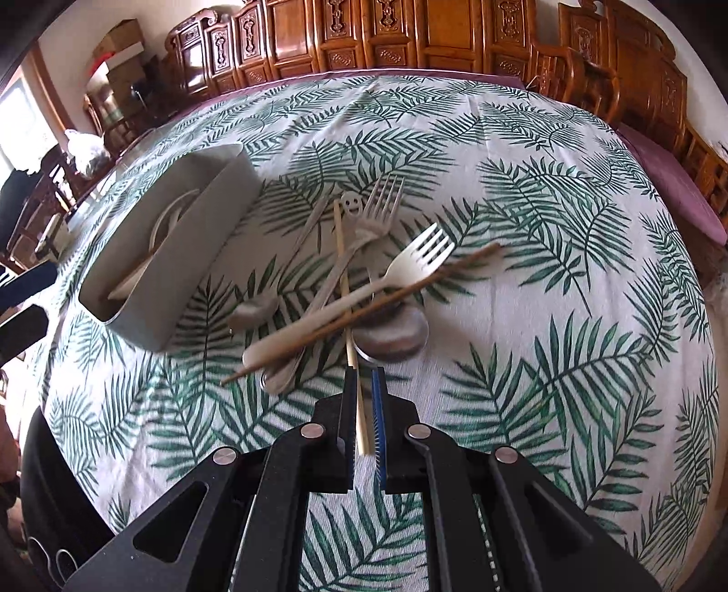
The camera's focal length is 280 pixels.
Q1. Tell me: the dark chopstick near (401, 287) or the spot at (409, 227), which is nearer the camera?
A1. dark chopstick near (401, 287)

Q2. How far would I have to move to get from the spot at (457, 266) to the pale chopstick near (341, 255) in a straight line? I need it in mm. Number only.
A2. 81

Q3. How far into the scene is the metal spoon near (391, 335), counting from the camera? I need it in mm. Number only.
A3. 153

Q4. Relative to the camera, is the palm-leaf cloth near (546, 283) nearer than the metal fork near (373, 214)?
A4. Yes

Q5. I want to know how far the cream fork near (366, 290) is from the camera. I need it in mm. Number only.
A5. 172

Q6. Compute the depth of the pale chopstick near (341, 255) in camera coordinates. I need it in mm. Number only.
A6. 198

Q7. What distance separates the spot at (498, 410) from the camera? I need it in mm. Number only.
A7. 135

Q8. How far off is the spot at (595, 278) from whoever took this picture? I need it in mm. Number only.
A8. 162

